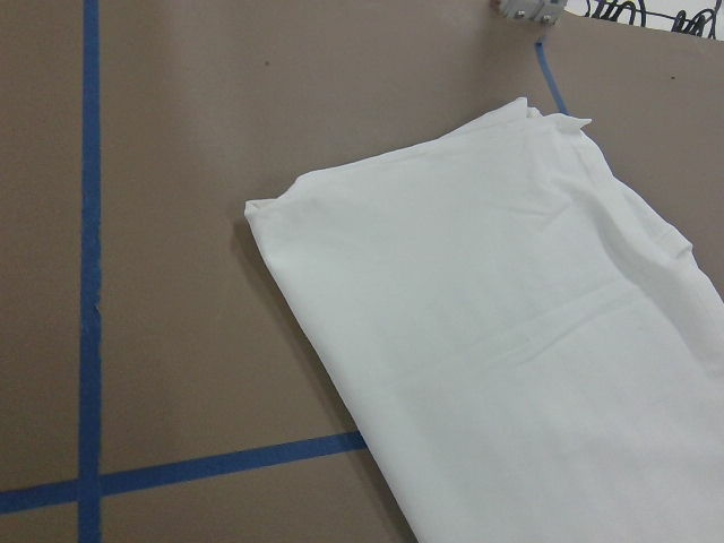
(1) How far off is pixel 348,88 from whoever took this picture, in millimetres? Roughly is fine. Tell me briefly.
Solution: Depth: 416 millimetres.
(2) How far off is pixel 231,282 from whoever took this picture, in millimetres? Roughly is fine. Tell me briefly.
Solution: Depth: 315 millimetres.
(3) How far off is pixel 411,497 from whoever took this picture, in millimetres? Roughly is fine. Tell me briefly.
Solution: Depth: 289 millimetres.
